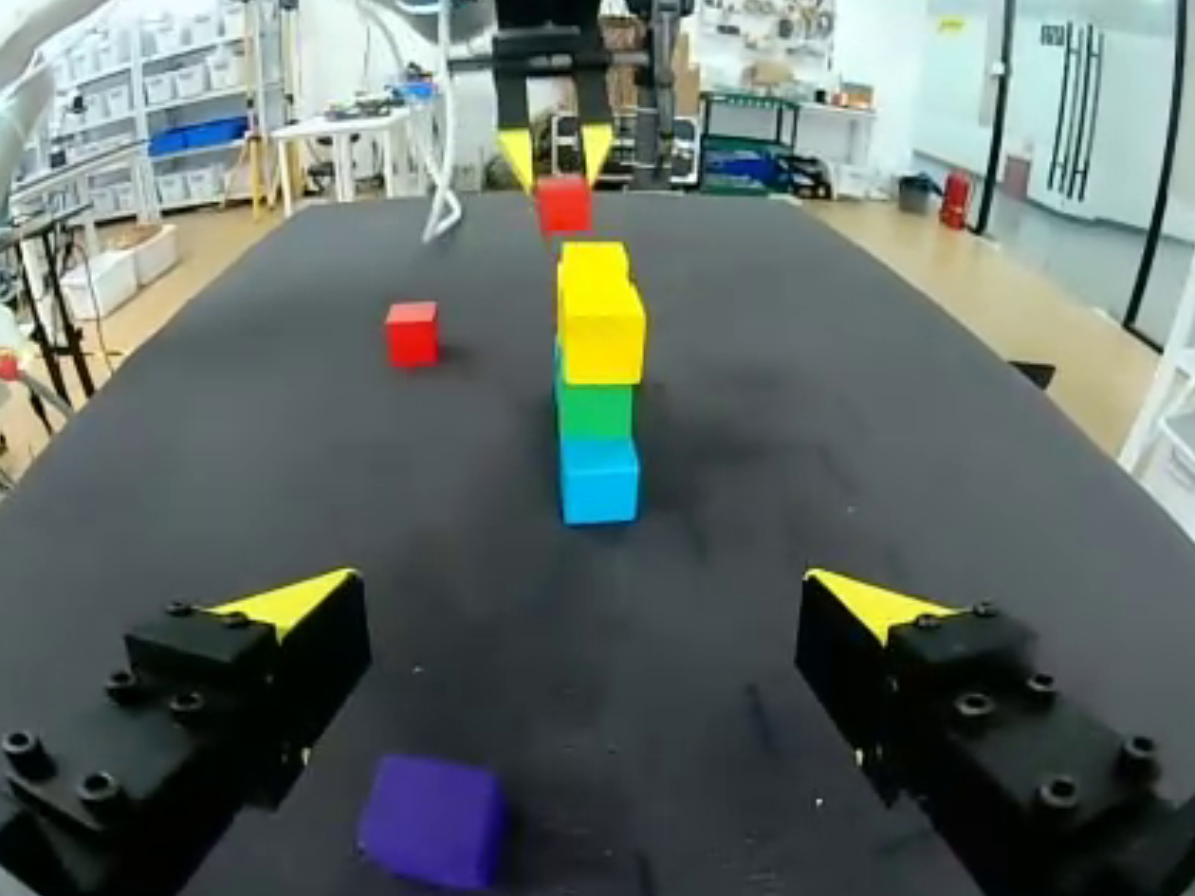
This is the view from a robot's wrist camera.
Which way could the yellow cube at (601, 305) slide in the image and risk hitting the red cube at (411, 325), right or left?

left

Reading the scene left to right like a line of text, which comes first, the red cube at (411, 325) or the blue cube at (601, 476)?

the red cube

If the gripper always grabs whichever remaining object is closest to the camera, would it grab the red cube at (411, 325) later than the blue cube at (601, 476)?

yes

Someone says the red cube at (411, 325) is farther from the camera than the purple cube at (431, 823). Are they right?

yes

Trimming the image upward from its lower edge, which of the blue cube at (601, 476) or the red cube at (411, 325) is the first to be trimmed off?

the blue cube

